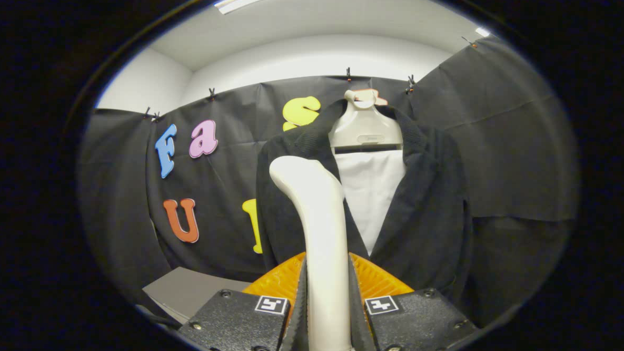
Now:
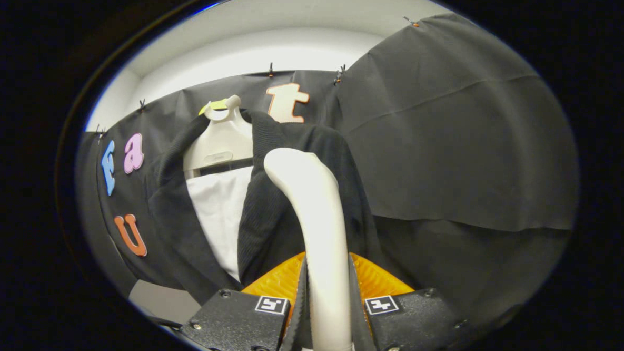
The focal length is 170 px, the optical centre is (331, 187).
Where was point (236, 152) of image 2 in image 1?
[385, 136]
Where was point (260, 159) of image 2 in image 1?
[413, 145]
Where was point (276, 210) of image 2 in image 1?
[425, 186]
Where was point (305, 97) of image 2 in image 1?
[384, 103]
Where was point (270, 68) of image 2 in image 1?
[348, 72]
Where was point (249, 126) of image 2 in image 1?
[389, 117]
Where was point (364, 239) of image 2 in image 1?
[468, 219]
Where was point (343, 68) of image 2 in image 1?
[412, 78]
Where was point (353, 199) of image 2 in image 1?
[465, 185]
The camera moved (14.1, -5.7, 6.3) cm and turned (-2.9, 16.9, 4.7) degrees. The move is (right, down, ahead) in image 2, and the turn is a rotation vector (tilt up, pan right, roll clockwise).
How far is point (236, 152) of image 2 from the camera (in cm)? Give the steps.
Same point in image 1: (385, 136)
Lens distortion: too large to triangulate
Estimated depth: about 21.8 cm
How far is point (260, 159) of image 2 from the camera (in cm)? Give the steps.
Same point in image 1: (413, 145)
Lens distortion: too large to triangulate
Estimated depth: about 20.5 cm
